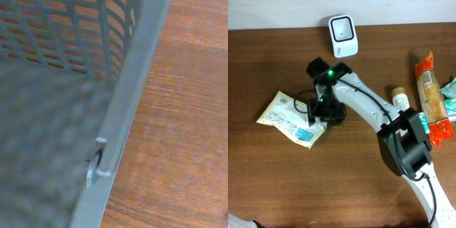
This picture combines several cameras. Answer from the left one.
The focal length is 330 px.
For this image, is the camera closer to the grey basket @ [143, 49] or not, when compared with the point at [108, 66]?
yes
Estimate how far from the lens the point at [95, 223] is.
About 18.8 centimetres from the camera.
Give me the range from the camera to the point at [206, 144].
It's 46.5 centimetres away.
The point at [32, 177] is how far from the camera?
That's 45.0 centimetres.
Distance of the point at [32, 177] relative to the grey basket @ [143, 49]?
Straight line: 30.4 centimetres.
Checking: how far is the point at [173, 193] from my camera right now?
45.1 centimetres from the camera.
